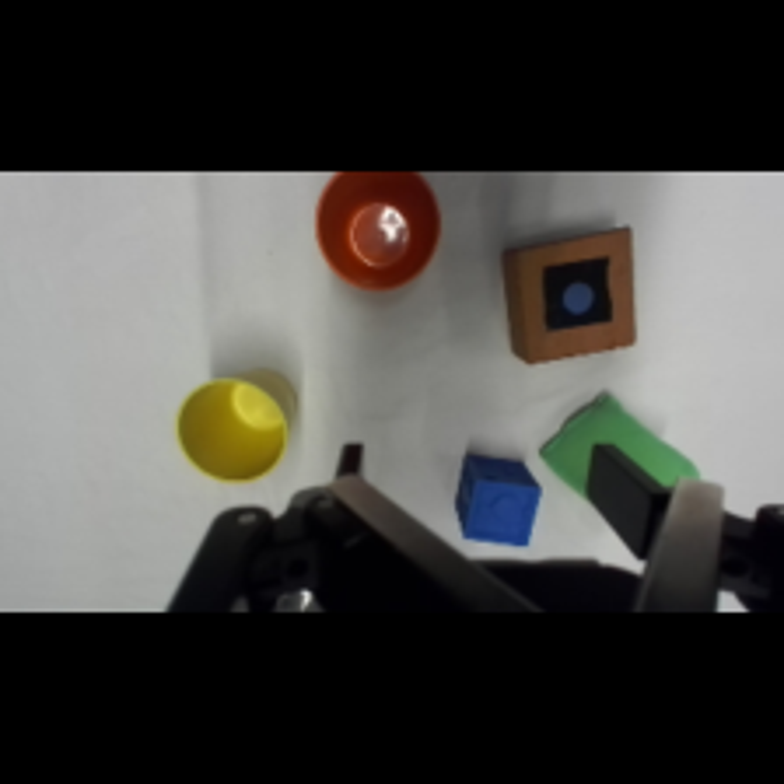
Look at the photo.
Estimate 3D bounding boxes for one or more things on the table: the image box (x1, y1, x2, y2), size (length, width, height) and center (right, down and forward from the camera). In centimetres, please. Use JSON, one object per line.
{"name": "brown wooden block", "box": [504, 228, 637, 364], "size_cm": [9.2, 8.8, 4.1], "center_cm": [13.9, -7.5, 34.2]}
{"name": "blue cube", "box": [458, 455, 542, 546], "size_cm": [6.2, 6.1, 5.1], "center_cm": [9.0, 9.3, 37.7]}
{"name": "yellow cup", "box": [178, 371, 298, 483], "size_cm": [8.2, 7.7, 7.5], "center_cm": [-11.5, 2.3, 34.7]}

